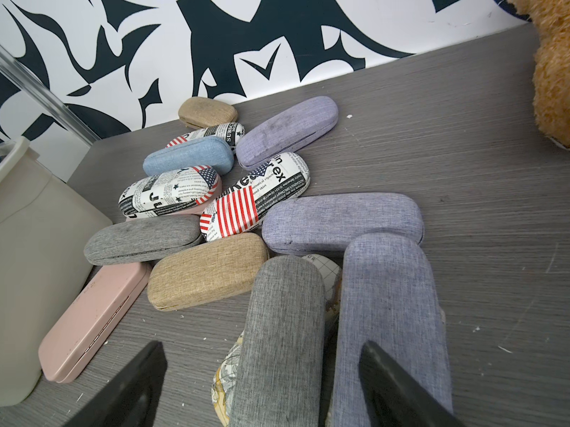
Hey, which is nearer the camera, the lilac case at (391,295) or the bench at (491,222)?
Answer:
the lilac case
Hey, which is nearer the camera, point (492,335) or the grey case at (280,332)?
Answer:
the grey case at (280,332)
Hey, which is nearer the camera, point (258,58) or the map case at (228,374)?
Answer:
the map case at (228,374)
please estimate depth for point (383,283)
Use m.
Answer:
0.169 m
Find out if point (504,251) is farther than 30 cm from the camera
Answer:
no
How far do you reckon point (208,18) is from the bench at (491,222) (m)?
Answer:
0.501 m
